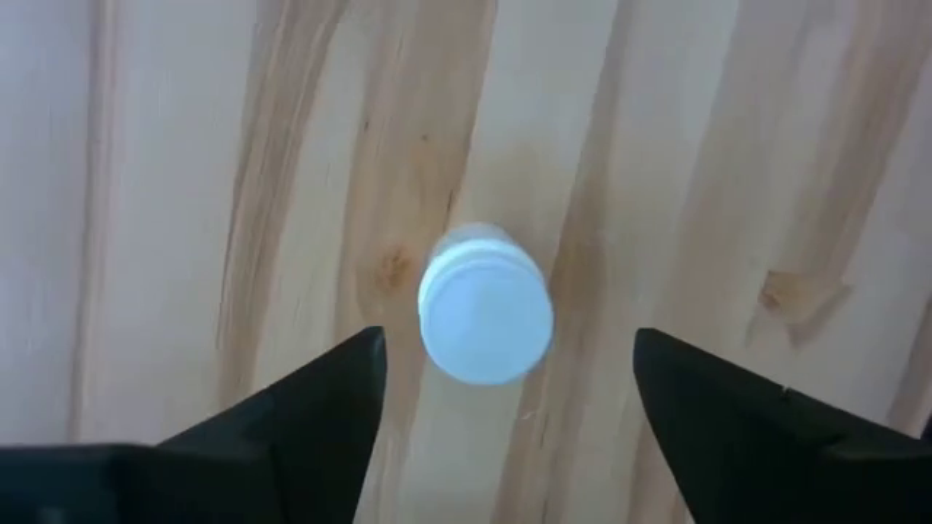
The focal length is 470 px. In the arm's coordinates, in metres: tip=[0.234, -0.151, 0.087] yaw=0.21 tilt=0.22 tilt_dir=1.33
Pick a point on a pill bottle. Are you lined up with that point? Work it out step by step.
Pill bottle: pixel (485, 303)
Spot straight below the gripper: (506, 337)
Offset right in the image ≈ -0.005 m
Offset up in the image ≈ 0.009 m
Image right, in the arm's axes = (cos(yaw), sin(yaw)) = (cos(0.21), sin(0.21)) = (0.978, 0.208)
Image up, in the arm's axes = (-sin(yaw), cos(yaw)) = (-0.208, 0.978)
Move = offset right · image right + offset up · image up = -0.005 · (0.978, 0.208) + 0.009 · (-0.208, 0.978) = (-0.007, 0.008) m
New position = tip + move = (0.234, -0.151) + (-0.007, 0.008) = (0.227, -0.143) m
Length of the move = √((-0.007)² + 0.008²) = 0.011 m
Lined up (within 0.02 m)? 0.011 < 0.02, so yes
